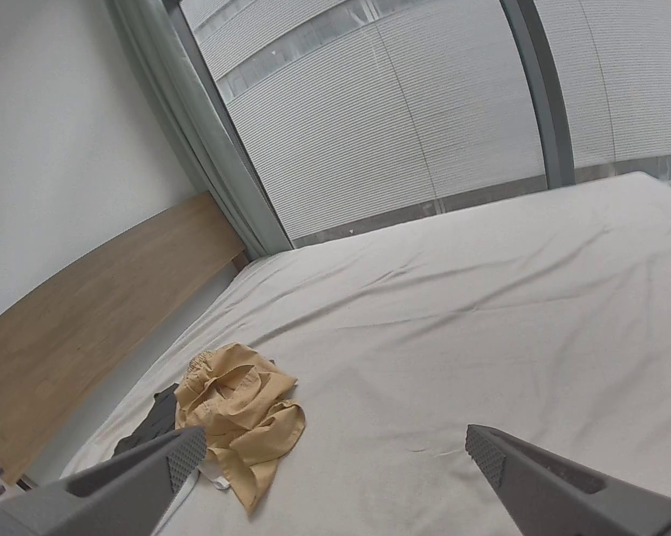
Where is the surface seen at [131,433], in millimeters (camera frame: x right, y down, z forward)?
(-579, 456, 597)

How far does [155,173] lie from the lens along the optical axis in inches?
49.30

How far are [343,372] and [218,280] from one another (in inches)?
44.33

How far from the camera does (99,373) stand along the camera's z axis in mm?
756

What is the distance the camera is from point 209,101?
3.931 feet

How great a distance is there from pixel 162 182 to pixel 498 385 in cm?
159.4

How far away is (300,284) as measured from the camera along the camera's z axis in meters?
1.032

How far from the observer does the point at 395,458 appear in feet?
1.141

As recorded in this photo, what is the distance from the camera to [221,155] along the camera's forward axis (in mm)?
1273

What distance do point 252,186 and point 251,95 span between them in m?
0.479

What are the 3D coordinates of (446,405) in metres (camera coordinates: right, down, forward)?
(0.176, 0.214, 0.391)

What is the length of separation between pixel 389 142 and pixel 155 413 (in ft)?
4.371

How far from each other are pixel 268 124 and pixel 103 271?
1018 millimetres

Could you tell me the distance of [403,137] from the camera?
1180 mm

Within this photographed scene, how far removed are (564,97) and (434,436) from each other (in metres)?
1.248

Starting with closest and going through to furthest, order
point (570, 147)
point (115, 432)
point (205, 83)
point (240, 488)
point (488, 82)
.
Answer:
point (240, 488) < point (115, 432) < point (570, 147) < point (488, 82) < point (205, 83)

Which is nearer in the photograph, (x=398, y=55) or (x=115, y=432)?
(x=115, y=432)

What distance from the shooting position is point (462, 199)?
121.5 centimetres

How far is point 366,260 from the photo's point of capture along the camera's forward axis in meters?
1.000

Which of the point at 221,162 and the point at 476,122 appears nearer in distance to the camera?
the point at 476,122

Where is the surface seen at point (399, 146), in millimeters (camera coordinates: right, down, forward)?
(287, -551, 1202)

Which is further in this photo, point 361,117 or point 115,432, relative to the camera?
point 361,117

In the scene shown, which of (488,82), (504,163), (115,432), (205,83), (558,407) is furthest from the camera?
(205,83)
